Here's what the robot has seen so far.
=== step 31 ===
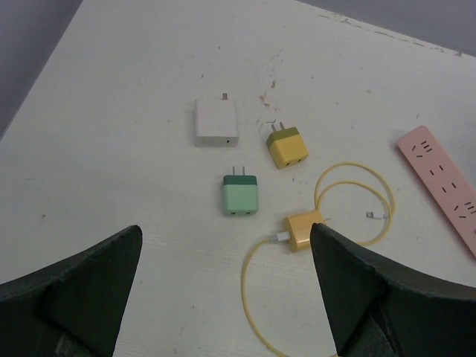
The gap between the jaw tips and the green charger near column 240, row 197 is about 190 millimetres.
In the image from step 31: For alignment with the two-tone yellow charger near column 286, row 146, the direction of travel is right.
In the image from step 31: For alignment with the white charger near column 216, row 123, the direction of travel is left.
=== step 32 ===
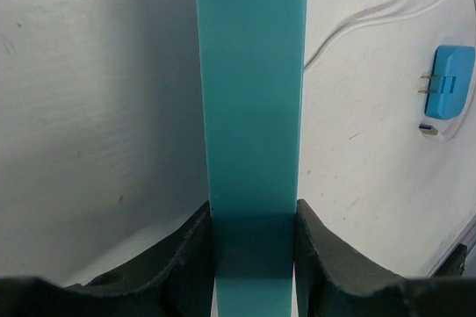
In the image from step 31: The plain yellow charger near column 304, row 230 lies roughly 211 millimetres from the fingertips.
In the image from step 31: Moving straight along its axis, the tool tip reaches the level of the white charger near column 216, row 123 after 219 millimetres.
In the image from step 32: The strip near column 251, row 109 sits 56 millimetres from the gripper's fingertips.
